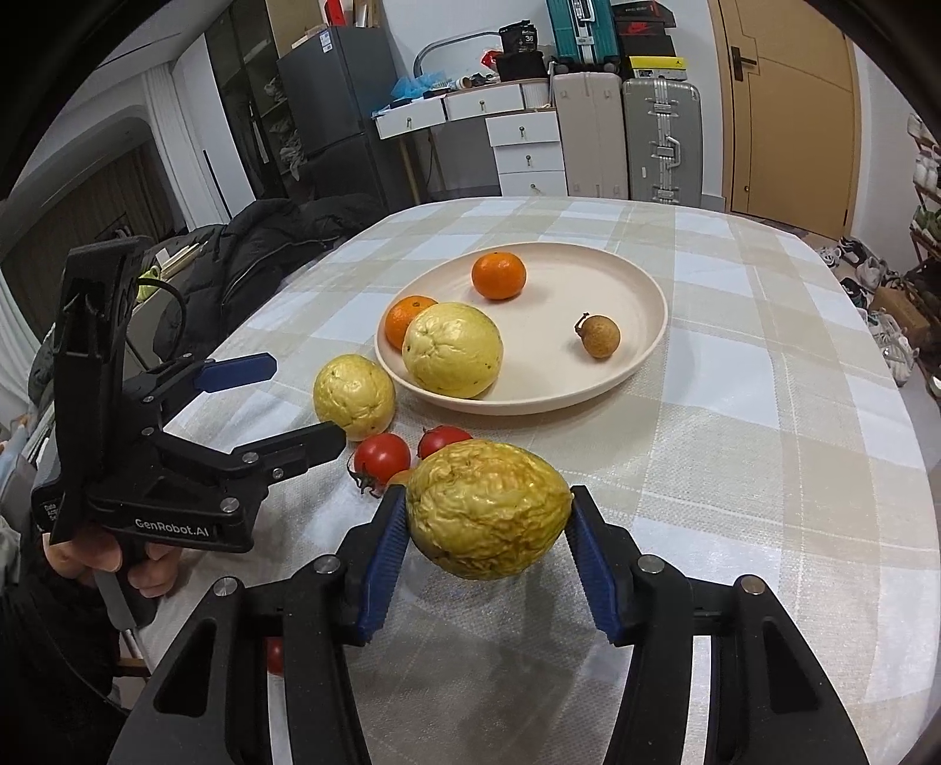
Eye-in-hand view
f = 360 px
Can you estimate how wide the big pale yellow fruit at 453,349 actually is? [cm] roughly 5.4 cm
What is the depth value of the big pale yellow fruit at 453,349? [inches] roughly 7.1 in
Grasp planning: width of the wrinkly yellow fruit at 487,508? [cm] roughly 4.9 cm
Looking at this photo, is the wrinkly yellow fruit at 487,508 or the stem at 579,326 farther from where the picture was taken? the stem
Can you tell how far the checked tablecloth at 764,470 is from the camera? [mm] roughly 147 mm
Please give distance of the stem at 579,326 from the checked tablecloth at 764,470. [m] roughly 0.140 m
